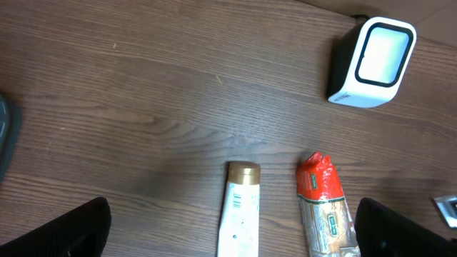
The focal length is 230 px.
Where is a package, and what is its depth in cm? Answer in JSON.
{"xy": [325, 215], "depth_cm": 35.4}
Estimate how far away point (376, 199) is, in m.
0.41
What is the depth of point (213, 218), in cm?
37.2
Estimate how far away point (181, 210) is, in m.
0.37
